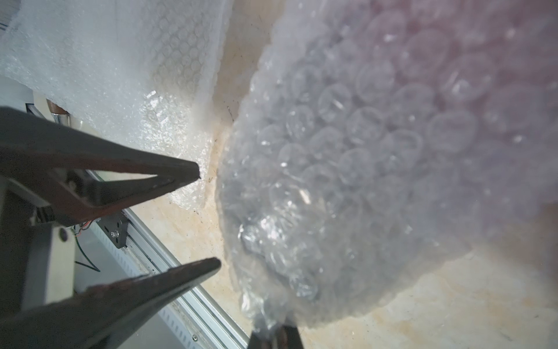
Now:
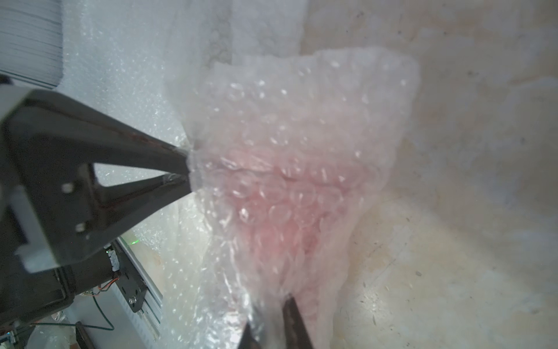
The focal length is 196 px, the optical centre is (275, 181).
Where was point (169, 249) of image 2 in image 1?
hidden
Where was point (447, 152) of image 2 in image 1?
out of view
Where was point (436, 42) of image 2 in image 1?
out of view
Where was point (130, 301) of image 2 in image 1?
[112, 235]
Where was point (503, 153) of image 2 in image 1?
out of view
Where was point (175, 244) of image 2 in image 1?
hidden
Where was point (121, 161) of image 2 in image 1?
moved
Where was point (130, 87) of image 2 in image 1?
out of view
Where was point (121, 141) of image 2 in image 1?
moved
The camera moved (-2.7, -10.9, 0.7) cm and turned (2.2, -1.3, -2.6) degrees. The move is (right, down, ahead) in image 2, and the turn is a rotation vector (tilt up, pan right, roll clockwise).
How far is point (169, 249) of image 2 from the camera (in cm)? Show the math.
In image 1: hidden, so can't triangulate
Depth ≈ 27.9 cm
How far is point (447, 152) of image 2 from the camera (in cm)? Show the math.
In image 1: out of view, so can't triangulate
Depth ≈ 11.3 cm
